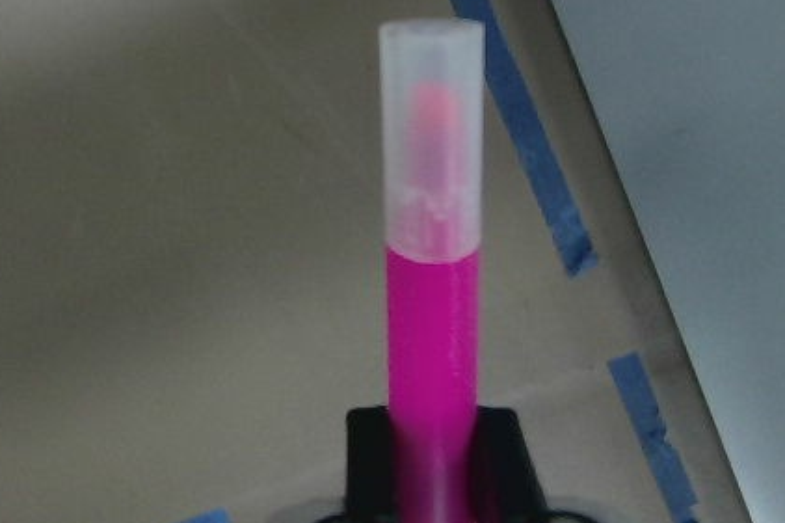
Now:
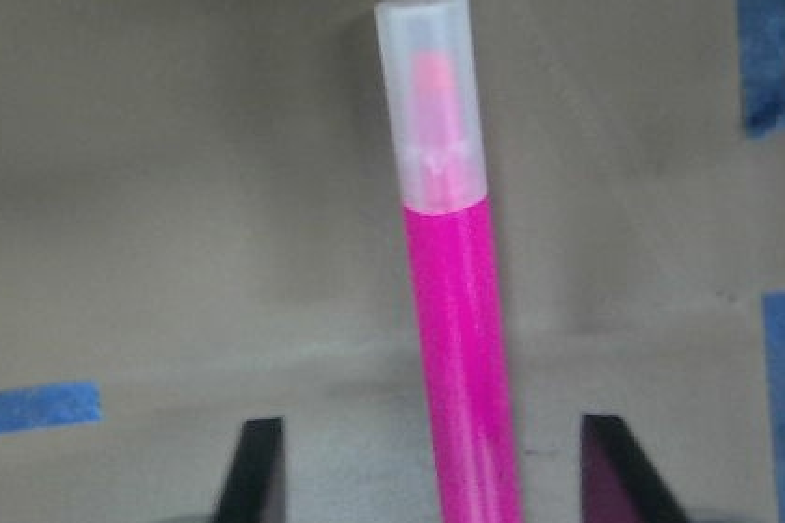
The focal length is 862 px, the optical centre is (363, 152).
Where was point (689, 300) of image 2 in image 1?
[566, 375]
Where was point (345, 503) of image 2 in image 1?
out of view
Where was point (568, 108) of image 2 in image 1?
hidden
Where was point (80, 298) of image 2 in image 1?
[206, 458]
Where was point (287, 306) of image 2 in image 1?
[332, 433]
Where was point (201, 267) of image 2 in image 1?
[275, 422]
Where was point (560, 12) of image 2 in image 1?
hidden
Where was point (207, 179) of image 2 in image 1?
[268, 370]
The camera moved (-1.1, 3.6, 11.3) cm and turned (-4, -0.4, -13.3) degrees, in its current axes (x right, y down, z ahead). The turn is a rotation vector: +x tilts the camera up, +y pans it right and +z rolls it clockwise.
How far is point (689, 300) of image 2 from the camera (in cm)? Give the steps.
In image 1: (566, 375)
Lens distortion: small
With the camera's turn undone = (566, 375) rotated by (4, 0.4, 13.3) degrees = (520, 353)
Shift in x = 520 − 689 = -169 px
Pixels from centre = 520 − 363 = 157 px
Depth = (focal length × move right − pixels from centre × move ahead) ÷ shift = (862 × (-1.1) − 157 × 11.3) ÷ (-169) = (-948.2 − 1774.1) ÷ (-169) = -2722.3 ÷ (-169) = 16.1 cm
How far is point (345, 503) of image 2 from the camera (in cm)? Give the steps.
In image 1: out of view, so can't triangulate
Estimated depth ≈ 18.2 cm
